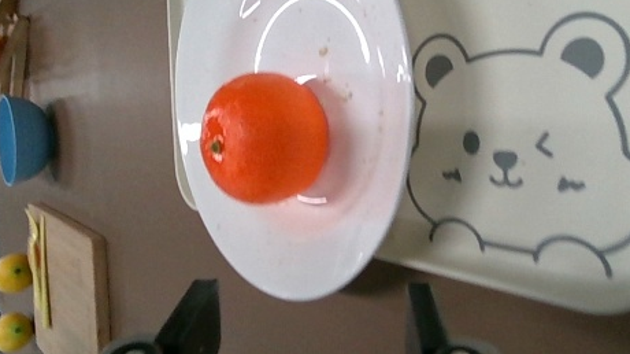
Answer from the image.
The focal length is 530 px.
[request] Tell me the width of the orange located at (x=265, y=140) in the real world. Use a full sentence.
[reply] Side to side, the width of the orange located at (x=265, y=140) is about 6.7 centimetres.
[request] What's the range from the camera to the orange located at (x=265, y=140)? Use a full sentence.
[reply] Relative to the camera, the orange located at (x=265, y=140) sits at a depth of 26.1 centimetres.
